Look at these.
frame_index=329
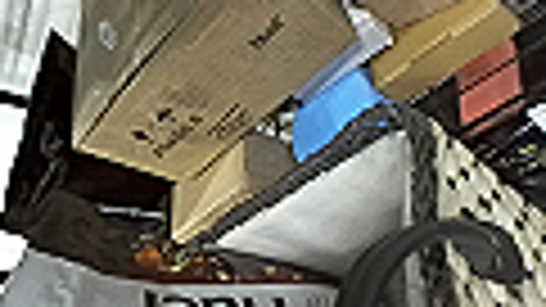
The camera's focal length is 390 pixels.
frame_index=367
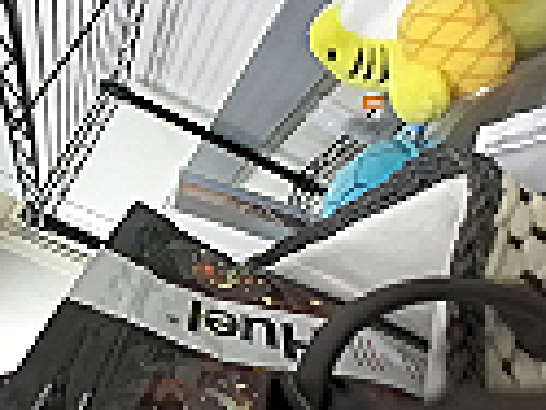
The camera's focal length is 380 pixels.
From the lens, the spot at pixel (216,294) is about 9.4 inches away.
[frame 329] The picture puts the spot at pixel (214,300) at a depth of 9.1 inches.
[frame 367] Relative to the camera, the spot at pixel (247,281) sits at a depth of 10.3 inches.
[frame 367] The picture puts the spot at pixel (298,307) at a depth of 10.1 inches.
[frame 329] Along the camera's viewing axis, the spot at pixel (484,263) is 6.5 inches out.
